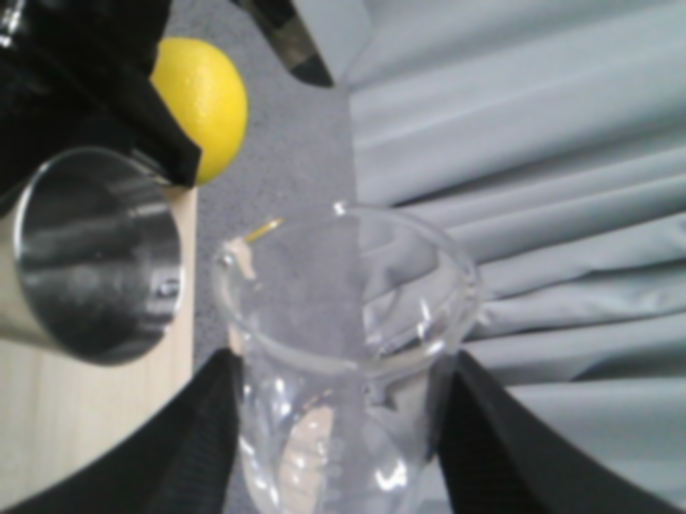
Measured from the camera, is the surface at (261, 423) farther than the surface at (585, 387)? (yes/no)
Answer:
No
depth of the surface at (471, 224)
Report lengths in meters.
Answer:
The camera is 0.604 m from the surface at (471, 224).
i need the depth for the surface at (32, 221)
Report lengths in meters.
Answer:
Approximately 0.114 m.
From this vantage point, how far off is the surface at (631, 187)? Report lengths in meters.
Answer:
0.537 m, roughly.
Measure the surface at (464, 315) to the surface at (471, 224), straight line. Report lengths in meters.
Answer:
About 0.495 m.
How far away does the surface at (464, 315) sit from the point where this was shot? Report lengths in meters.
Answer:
It's about 0.124 m away.
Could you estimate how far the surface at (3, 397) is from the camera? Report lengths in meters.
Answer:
0.216 m.
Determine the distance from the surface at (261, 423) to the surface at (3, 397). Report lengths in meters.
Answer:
Roughly 0.168 m in a straight line.
